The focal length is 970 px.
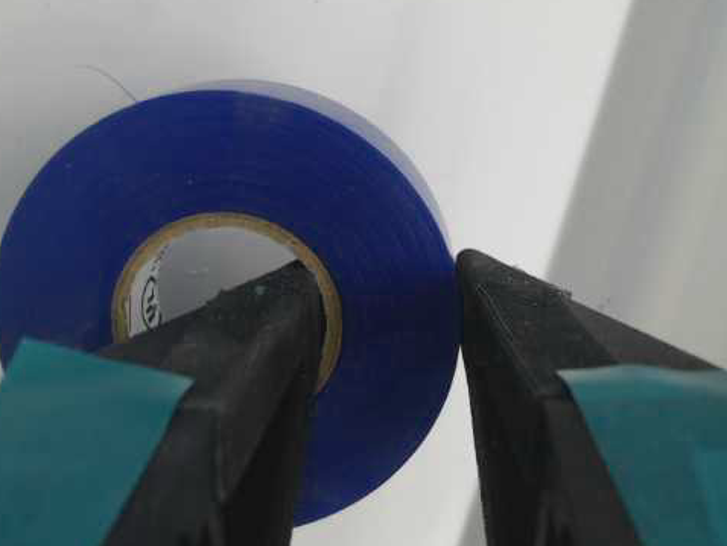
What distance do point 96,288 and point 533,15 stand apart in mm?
100

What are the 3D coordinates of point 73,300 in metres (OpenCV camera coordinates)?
(-0.039, 0.004, 0.130)

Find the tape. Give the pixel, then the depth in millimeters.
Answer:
(104,231), 128 millimeters

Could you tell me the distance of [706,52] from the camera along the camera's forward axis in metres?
0.181

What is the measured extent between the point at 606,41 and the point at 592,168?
2.4 cm

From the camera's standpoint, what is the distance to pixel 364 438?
0.136 m

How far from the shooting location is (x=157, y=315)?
143mm

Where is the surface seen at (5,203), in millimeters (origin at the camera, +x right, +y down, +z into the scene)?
(-70, -14, 190)

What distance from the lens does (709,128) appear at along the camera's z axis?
0.590 feet

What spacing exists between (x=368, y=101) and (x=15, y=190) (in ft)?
0.234

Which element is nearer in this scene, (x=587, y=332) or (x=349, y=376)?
(x=587, y=332)

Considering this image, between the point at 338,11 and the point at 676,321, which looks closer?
the point at 676,321

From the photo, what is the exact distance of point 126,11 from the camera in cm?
18.5

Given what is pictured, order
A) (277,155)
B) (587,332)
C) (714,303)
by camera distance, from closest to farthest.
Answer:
(587,332)
(277,155)
(714,303)

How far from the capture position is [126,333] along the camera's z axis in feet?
0.432

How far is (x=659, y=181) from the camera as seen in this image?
0.184 meters

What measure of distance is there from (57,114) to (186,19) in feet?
0.103

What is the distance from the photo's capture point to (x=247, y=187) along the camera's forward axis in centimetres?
12.6
